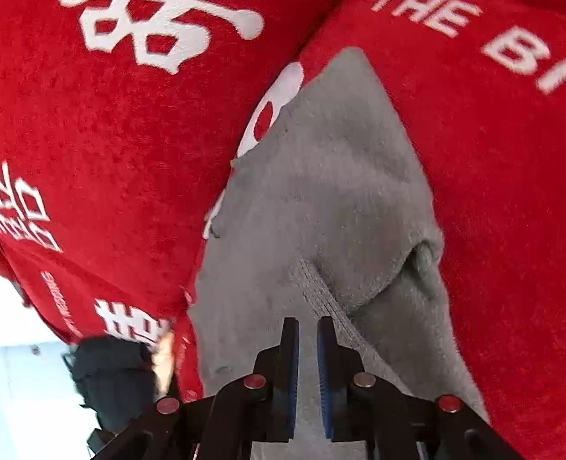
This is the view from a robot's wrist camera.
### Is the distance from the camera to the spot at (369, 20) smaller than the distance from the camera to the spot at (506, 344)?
no

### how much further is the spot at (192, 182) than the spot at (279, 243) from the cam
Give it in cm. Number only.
13.4

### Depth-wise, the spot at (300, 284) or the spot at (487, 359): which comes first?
spot at (487, 359)

